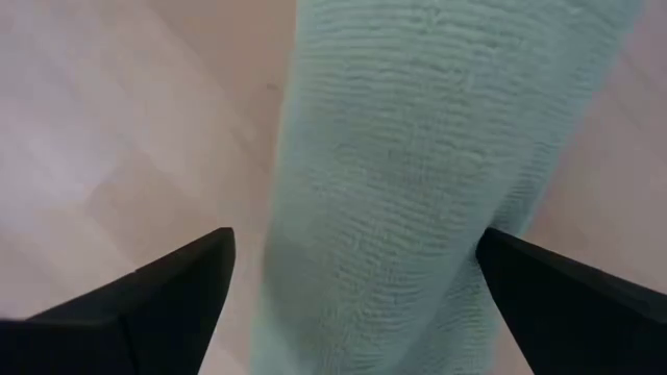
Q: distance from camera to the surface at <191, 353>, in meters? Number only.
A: 0.078
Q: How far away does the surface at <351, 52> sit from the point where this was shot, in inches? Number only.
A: 3.1
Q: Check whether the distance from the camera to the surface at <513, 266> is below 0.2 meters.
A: yes
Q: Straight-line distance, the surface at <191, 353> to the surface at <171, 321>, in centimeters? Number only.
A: 1.4
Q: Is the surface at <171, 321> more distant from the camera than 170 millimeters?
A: no
